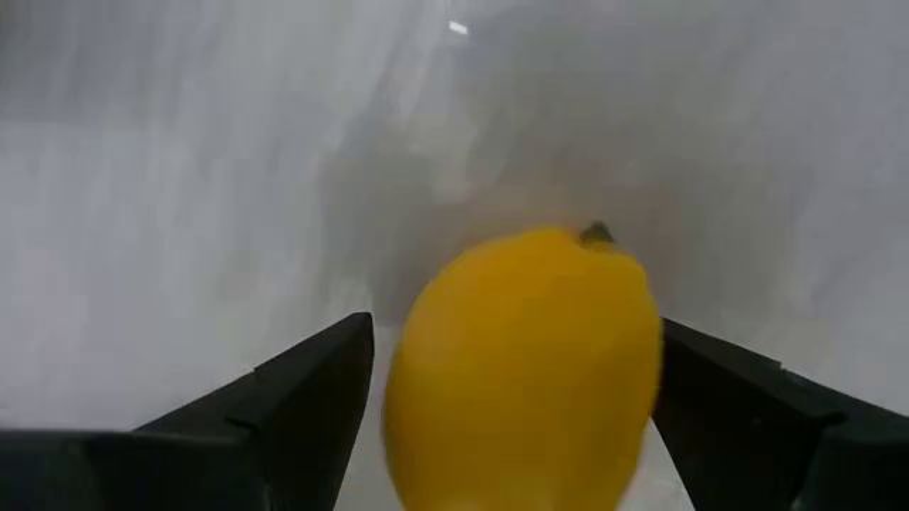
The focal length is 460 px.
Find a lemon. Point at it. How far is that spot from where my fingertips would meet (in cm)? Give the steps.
Where the fingertips would meet: at (501, 340), depth ≈ 11.0 cm
Lemon: at (524, 372), depth ≈ 7.5 cm
Forward = object depth - fingertip depth = 7.5 - 11.0 = -3.5 cm
Right of the fingertips ≈ 0.1 cm
Down from the fingertips ≈ -0.1 cm
Total distance = √(forward² + right² + down²) = √((-3.5)² + 0.1² + (-0.1)²) = 3.5 cm
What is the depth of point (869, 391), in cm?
10.7
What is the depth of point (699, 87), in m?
0.09
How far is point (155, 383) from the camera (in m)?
0.14
